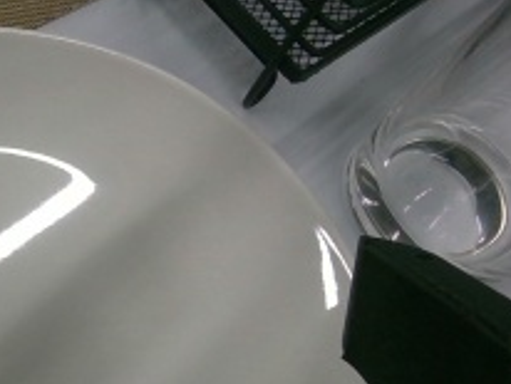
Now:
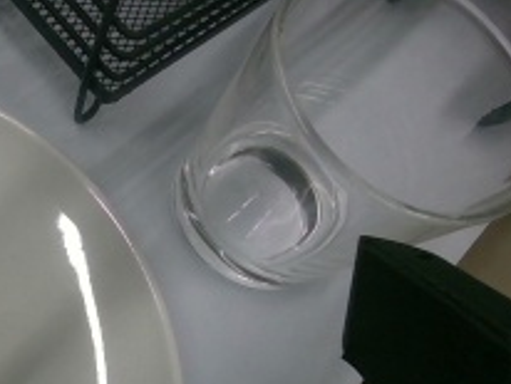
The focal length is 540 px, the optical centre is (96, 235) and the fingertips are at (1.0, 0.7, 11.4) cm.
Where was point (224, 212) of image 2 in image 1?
[402, 203]
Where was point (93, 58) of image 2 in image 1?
[291, 31]
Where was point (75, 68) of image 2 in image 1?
[257, 46]
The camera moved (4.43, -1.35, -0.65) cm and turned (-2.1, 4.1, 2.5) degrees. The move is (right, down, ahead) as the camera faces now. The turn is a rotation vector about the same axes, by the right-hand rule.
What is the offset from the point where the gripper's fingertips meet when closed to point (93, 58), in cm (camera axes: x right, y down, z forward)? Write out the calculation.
Same point in image 1: (291, 31)
Lens distortion: small
Corrected for the turn = (291, 31) rotated by (2.1, -4.1, -2.5) degrees = (242, 5)
Shift in x = 242 - 93 = 149 px
Pixels from centre = 242 - 96 = 146 px
Depth = (focal length * move right - pixels from centre * move ahead) / shift = (540 * 4.43 - 146 * (-0.65)) / 149 = (2392.2 - (-94.9)) / 149 = 2487.1 / 149 = 16.7 cm
Right of the camera = (x - centre x) * depth / focal length = (93 - 96) * 16.7 / 540 = -0.1 cm
Down from the camera = (y - centre y) * depth / focal length = (58 - 235) * 16.7 / 540 = -5.5 cm
Offset = (right, down, depth) - fingertips = (-0.1, -5.5, 16.7) - (1.0, 0.7, 11.4) = (-1.1, -6.2, 5.3) cm
Would closing now pinch that exact spot? no
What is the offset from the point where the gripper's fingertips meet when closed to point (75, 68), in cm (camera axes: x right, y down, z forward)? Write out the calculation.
Same point in image 1: (257, 46)
Lens distortion: small
Corrected for the turn = (257, 46) rotated by (2.1, -4.1, -2.5) degrees = (209, 21)
Shift in x = 209 - 75 = 134 px
Pixels from centre = 209 - 96 = 113 px
Depth = (focal length * move right - pixels from centre * move ahead) / shift = (540 * 4.43 - 113 * (-0.65)) / 134 = (2392.2 - (-73.45)) / 134 = 2465.65 / 134 = 18.4 cm
Right of the camera = (x - centre x) * depth / focal length = (75 - 96) * 18.4 / 540 = -0.7 cm
Down from the camera = (y - centre y) * depth / focal length = (68 - 235) * 18.4 / 540 = -5.7 cm
Offset = (right, down, depth) - fingertips = (-0.7, -5.7, 18.4) - (1.0, 0.7, 11.4) = (-1.7, -6.4, 7.0) cm
Would closing now pinch that exact spot? no
